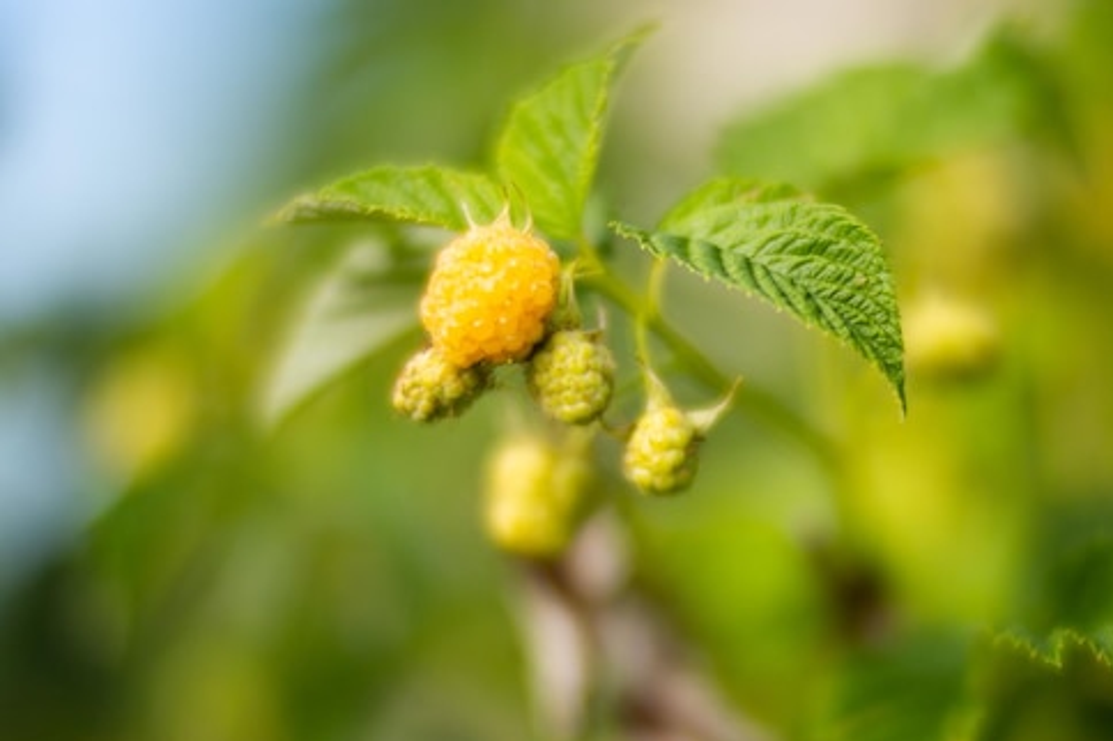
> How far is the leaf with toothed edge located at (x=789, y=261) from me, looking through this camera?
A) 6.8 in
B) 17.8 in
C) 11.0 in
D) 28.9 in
C) 11.0 in
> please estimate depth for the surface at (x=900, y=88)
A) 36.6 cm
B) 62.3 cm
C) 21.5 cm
A) 36.6 cm
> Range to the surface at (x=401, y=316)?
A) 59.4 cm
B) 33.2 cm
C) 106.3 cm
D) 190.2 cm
B) 33.2 cm
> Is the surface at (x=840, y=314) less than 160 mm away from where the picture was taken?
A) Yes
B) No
B) No
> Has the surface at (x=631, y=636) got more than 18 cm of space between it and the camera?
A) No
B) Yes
B) Yes
